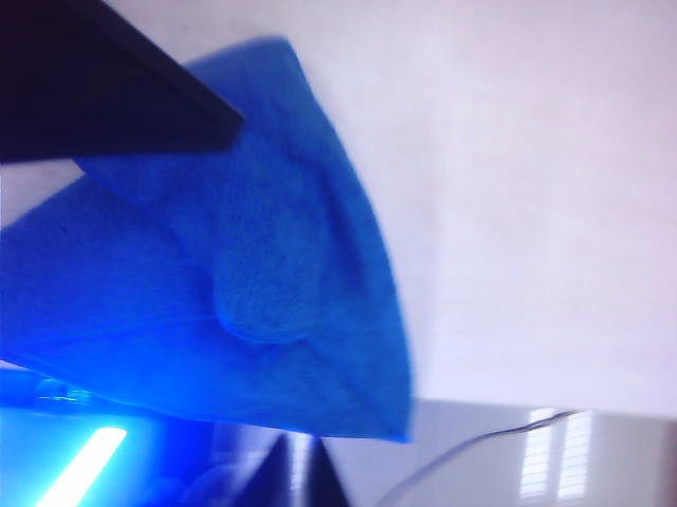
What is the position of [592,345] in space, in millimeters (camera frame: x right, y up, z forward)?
(147, -56, 287)

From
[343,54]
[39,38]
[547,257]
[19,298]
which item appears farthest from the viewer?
[547,257]

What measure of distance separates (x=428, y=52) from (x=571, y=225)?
0.423ft

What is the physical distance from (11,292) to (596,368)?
0.316 m

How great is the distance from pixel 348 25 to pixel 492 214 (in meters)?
0.130

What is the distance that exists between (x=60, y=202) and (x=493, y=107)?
23.1 cm

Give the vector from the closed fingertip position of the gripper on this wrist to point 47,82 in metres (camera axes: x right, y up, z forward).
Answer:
(-0.049, 0.070, -0.001)

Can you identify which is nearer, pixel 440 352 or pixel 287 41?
pixel 287 41

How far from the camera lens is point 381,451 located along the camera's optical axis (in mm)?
278

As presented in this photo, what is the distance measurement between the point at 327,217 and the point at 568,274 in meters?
0.149

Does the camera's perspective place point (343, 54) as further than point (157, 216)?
Yes

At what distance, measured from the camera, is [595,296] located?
0.286 metres

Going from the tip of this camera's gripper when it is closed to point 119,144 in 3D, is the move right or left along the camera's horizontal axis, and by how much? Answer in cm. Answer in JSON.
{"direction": "left", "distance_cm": 4.1}

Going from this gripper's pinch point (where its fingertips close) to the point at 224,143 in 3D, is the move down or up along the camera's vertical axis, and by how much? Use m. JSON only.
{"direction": "up", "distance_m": 0.065}

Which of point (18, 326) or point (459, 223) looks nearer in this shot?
point (18, 326)

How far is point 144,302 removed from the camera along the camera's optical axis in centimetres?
23.5

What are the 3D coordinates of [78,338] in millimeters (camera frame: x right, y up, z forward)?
(-128, -42, 233)

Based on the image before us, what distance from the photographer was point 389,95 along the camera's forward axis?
0.862 ft

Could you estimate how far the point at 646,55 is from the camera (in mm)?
286

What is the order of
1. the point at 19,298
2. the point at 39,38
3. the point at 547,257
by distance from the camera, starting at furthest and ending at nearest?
1. the point at 547,257
2. the point at 19,298
3. the point at 39,38

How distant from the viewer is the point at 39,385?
0.780ft

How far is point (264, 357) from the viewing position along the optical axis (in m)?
0.247

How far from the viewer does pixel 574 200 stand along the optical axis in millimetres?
282

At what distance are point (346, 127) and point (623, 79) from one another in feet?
0.553

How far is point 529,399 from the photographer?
0.926ft

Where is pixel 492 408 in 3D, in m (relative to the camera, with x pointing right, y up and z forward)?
(0.086, -0.091, 0.282)

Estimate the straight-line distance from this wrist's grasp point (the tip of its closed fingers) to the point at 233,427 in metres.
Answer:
0.176
